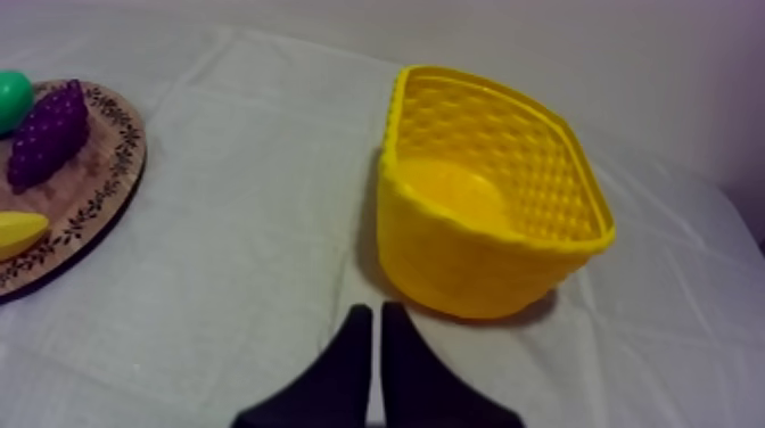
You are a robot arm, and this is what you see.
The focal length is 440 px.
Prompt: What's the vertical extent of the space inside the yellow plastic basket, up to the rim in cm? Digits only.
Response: 10

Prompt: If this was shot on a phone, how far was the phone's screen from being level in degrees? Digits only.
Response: 47

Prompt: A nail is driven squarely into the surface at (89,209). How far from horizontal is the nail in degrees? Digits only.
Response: 84

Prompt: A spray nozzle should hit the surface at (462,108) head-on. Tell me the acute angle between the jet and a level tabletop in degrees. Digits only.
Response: 4

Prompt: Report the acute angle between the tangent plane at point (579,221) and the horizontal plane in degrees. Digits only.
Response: 78

